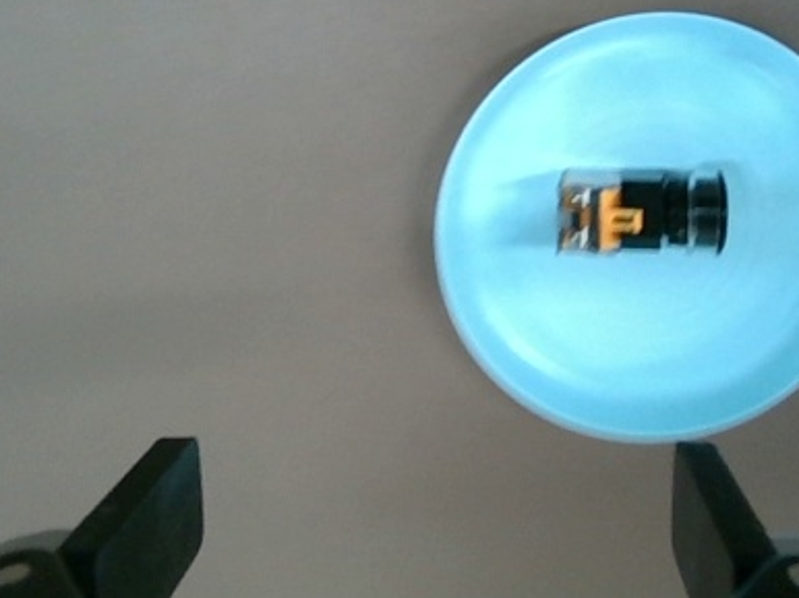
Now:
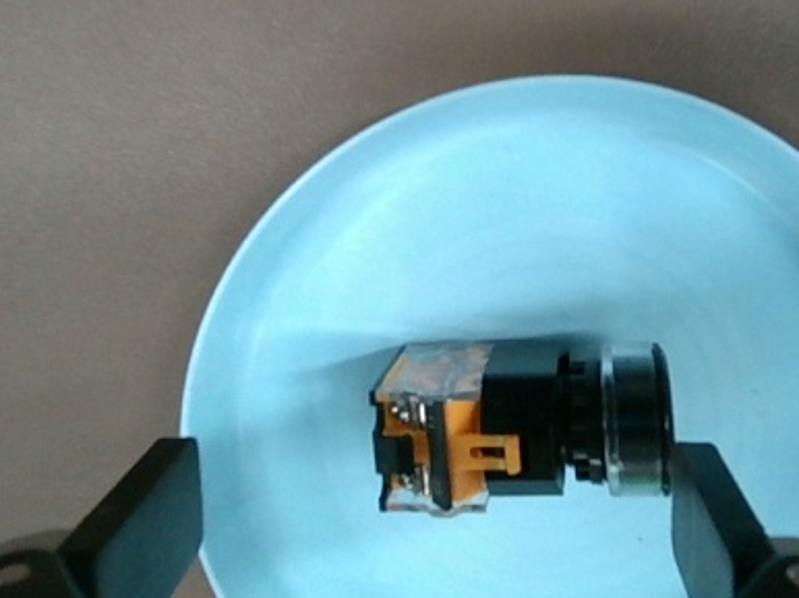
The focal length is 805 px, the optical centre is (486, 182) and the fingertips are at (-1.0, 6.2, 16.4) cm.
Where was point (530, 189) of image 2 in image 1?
[649, 80]
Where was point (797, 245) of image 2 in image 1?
out of view
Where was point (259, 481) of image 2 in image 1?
[476, 245]
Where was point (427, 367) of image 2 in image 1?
[587, 174]
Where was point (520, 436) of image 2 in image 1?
[643, 210]
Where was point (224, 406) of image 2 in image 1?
[458, 201]
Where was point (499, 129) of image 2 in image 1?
[631, 43]
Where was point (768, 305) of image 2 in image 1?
[786, 160]
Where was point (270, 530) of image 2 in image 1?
[480, 276]
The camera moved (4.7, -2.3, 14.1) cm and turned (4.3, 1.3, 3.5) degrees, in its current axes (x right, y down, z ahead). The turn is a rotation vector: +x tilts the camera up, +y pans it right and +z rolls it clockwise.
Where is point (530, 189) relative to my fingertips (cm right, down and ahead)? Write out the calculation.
Match in image 1: (649, 80)
Lens distortion: small
With the camera's turn undone = (649, 80) rotated by (-4.3, -1.3, -3.5) degrees = (624, 132)
Disparity in x = 624 - 530 = 94 px
Pixels from centre = 624 - 486 = 138 px
Depth = (focal length * move right - pixels from centre * move ahead) / disparity = (805 * 4.7 - 138 * 14.1) / 94 = (3783.5 - 1945.8) / 94 = 1837.7 / 94 = 19.6 cm
Right of the camera = (x - centre x) * depth / focal length = (530 - 486) * 19.6 / 805 = 1.1 cm
Down from the camera = (y - centre y) * depth / focal length = (189 - 182) * 19.6 / 805 = 0.2 cm
From the fingertips = (right, down, depth) - fingertips = (1.1, 0.2, 19.6) - (-1.0, 6.2, 16.4) = (2.1, -6.0, 3.2) cm
Between the fingers? no
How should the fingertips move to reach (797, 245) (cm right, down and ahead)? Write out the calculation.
Match in image 1: out of view, so can't triangulate
Depth: about 20.0 cm
Right of the camera = (x - centre x) * depth / focal length = (797 - 486) * 20.0 / 805 = 7.7 cm
Down from the camera = (y - centre y) * depth / focal length = (245 - 182) * 20.0 / 805 = 1.6 cm
From the fingertips = (right, down, depth) - fingertips = (7.7, 1.6, 20.0) - (-1.0, 6.2, 16.4) = (8.7, -4.6, 3.6) cm
Between the fingers? no
